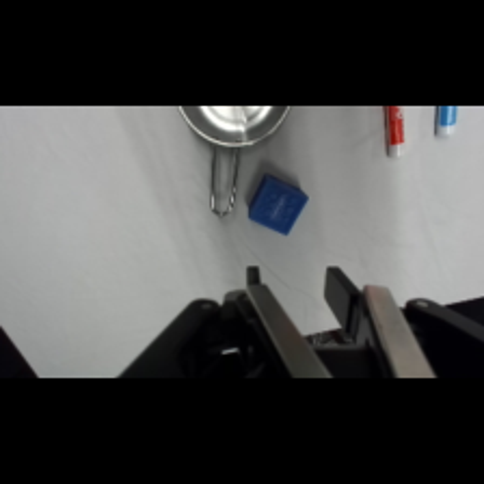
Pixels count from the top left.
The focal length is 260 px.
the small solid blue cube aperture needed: 0.059 m
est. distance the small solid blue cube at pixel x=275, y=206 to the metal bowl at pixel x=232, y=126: 0.117 m
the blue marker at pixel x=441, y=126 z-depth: 0.324 m
